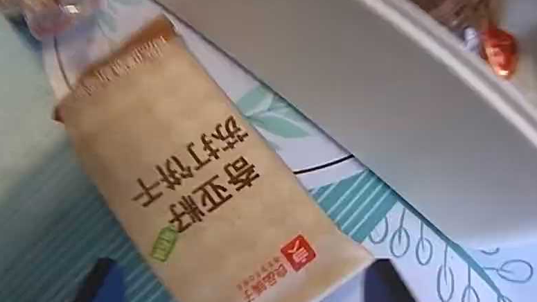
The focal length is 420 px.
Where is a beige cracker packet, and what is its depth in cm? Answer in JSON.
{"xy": [224, 224], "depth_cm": 14.7}
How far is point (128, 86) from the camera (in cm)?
16.4
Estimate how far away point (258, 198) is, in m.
0.149
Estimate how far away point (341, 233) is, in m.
0.148
